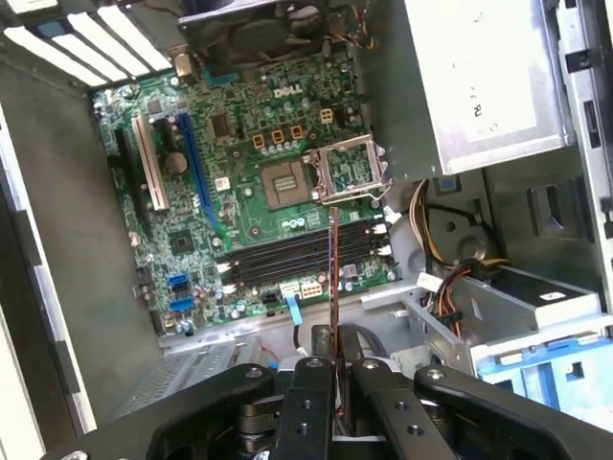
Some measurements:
Question: What distance separates the point at (357, 366) from the camera? Roughly is fine.
Answer: Its depth is about 119 mm.

Question: camera to the point at (239, 389) distance pls
Roughly is fine.
Answer: Depth: 101 mm.

Question: Of the point at (207, 200) and the point at (82, 329), which has the smaller depth?
Answer: The point at (82, 329), by the look of it.

Question: the camera and the motherboard at pixel (239, 201) less than 200 mm apart? Write 1 for yes and 0 for no.
Answer: 0

Question: Say the depth of the point at (564, 107). Roughly is fine.
Answer: The camera is 220 mm from the point at (564, 107).

Question: Can you see whether the point at (1, 167) or the point at (130, 258) is farther from the camera?
Answer: I'd go with the point at (130, 258).

